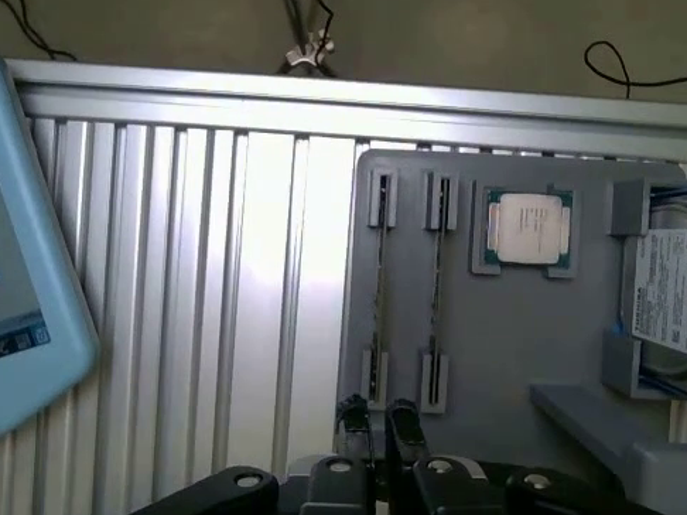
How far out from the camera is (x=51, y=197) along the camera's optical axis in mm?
359

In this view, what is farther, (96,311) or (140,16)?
(140,16)

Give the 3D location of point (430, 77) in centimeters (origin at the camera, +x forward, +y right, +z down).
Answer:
(119.3, 18.6, -38.6)

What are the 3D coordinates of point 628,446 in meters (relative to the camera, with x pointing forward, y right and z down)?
(0.232, 0.118, 0.078)

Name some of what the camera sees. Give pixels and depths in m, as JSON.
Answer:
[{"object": "grey plastic holder", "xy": [515, 348], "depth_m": 0.350}]

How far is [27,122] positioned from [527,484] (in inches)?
14.73

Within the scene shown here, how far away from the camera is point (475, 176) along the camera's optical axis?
346 millimetres

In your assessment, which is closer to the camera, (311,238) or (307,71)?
(311,238)

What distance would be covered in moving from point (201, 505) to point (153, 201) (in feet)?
0.97

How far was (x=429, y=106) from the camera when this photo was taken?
0.36 metres

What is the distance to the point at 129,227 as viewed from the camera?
35.7 cm

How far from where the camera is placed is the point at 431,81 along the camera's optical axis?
1.19m

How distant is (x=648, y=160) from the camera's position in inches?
14.17

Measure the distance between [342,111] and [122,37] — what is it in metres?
1.04

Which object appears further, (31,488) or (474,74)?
(474,74)

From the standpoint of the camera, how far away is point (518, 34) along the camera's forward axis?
119.5 centimetres

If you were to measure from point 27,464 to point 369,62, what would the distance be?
1.03 m

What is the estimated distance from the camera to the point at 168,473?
1.188 ft
